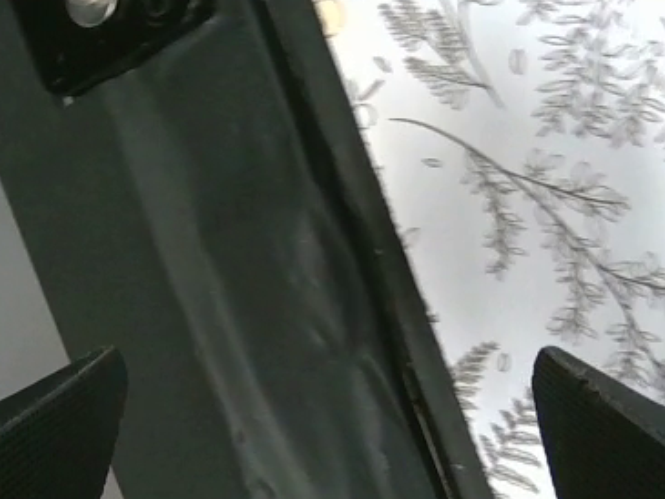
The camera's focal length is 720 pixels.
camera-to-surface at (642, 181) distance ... 17.4 cm.
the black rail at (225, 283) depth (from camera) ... 23.0 cm.
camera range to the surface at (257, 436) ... 23.4 cm.
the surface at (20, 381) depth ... 27.7 cm.
